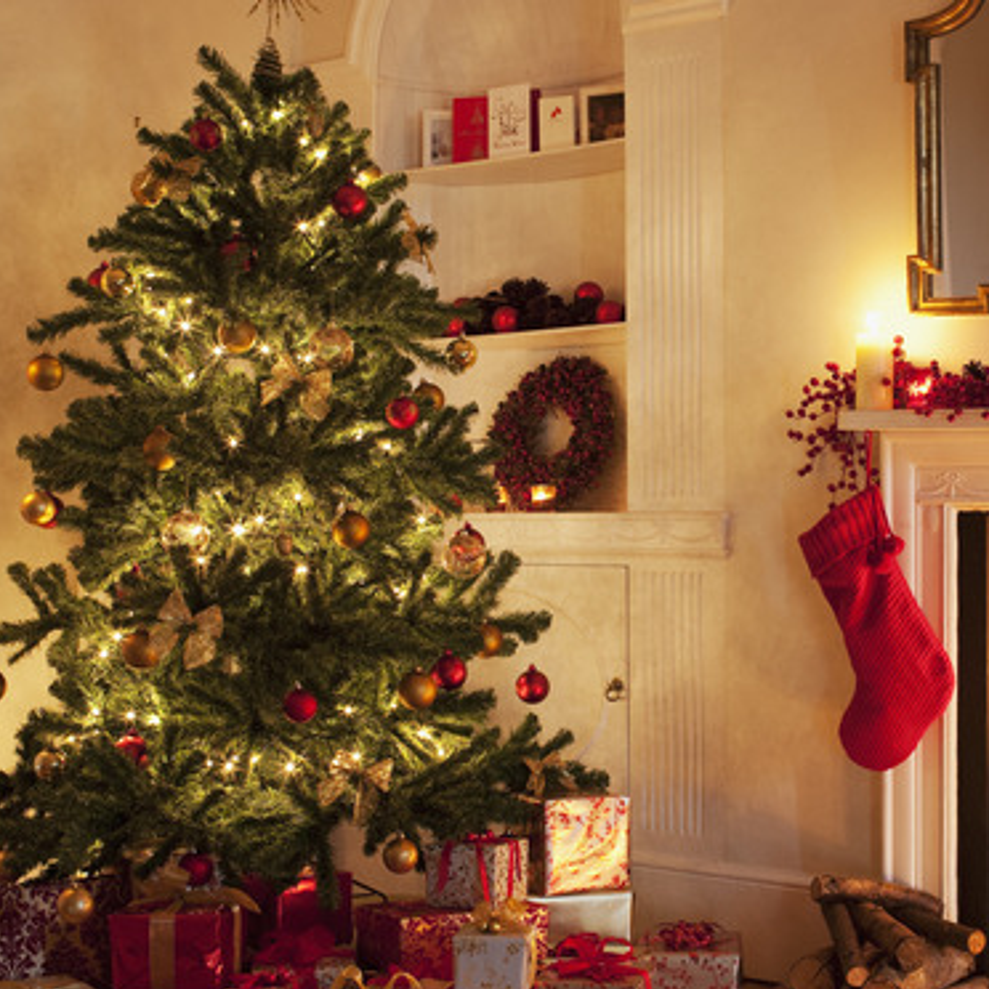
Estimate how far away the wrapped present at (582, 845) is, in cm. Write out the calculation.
Edge pixels: (582, 796), (582, 893)
True size: about 20.6 cm
Size in the image = 893 - 796 = 97 px
Focal length: about 1850 px
Depth = focal length * true size / size in the image = 1850 * 20.6 / 97 = 392.9 cm
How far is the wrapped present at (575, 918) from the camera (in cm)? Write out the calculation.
Edge pixels: (529, 902), (633, 900)
True size: about 22.1 cm
Size in the image = sqrt((633 - 529)^2 + (902 - 900)^2) = 104 px
Depth = focal length * true size / size in the image = 1850 * 22.1 / 104 = 393.1 cm
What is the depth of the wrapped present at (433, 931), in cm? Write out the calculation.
Edge pixels: (353, 939), (548, 944)
True size: about 39.7 cm
Size in the image = sqrt((548 - 353)^2 + (944 - 939)^2) = 195 px
Depth = focal length * true size / size in the image = 1850 * 39.7 / 195 = 376.6 cm
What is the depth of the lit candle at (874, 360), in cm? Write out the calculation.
Edge pixels: (874, 311), (874, 410)
True size: about 22.0 cm
Size in the image = 410 - 311 = 99 px
Depth = focal length * true size / size in the image = 1850 * 22.0 / 99 = 411.1 cm
